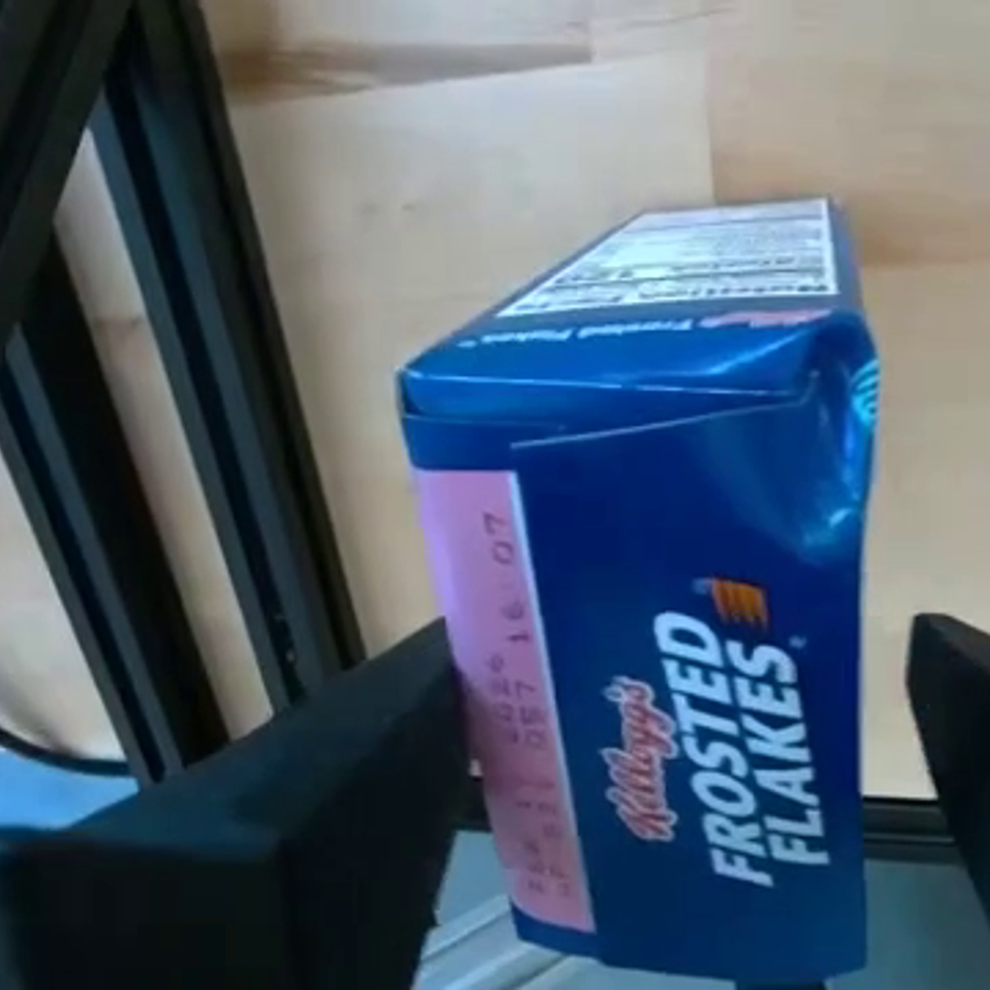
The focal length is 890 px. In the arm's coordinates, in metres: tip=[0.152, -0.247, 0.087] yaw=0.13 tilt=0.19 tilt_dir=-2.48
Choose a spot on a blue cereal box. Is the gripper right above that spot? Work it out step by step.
Blue cereal box: at (664, 562)
Spot straight below the gripper: (709, 657)
Offset right in the image: about -0.003 m
Offset up in the image: about 0.026 m
Image right, in the arm's axes = (cos(yaw), sin(yaw)) = (cos(0.13), sin(0.13)) = (0.992, 0.130)
Image up, in the arm's axes = (-sin(yaw), cos(yaw)) = (-0.130, 0.992)
Move = offset right * image right + offset up * image up = -0.003 * (0.992, 0.130) + 0.026 * (-0.130, 0.992) = (-0.006, 0.025) m
Target = tip + move = (0.152, -0.247) + (-0.006, 0.025) = (0.146, -0.222) m
Distance to move = sqrt((-0.006)^2 + 0.025^2) = 0.026 m
Lined up (within 0.02 m)? 0.026 >= 0.02, so no
